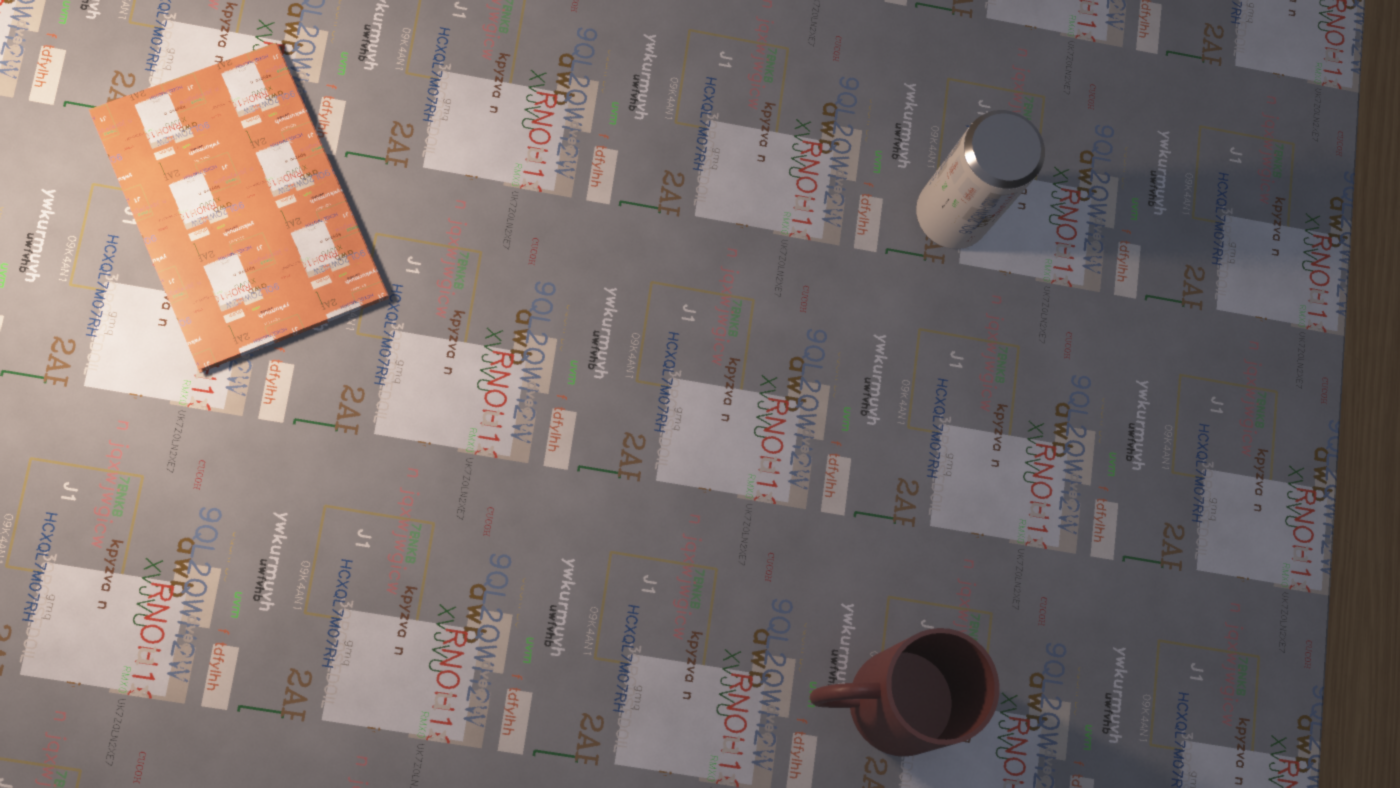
Operator: The can at column 980, row 179: less than 2 m from camera? True or false?
Robot: True.
Operator: What distance is the mug at column 924, row 692 from the camera at?
Robot: The range from the camera to the mug at column 924, row 692 is 1.35 m.
Operator: Estimate the camera's range to the book at column 238, row 206.
Robot: The camera is separated from the book at column 238, row 206 by 1.36 m.
Operator: Roughly how far is the can at column 980, row 179 from the mug at column 924, row 692 in the actual scene?
Robot: A string stretched from the can at column 980, row 179 to the mug at column 924, row 692 would measure 0.34 m.
Operator: What's the length of the vector from the book at column 238, row 206 to point column 140, row 617?
Robot: A string stretched from the book at column 238, row 206 to point column 140, row 617 would measure 0.27 m.
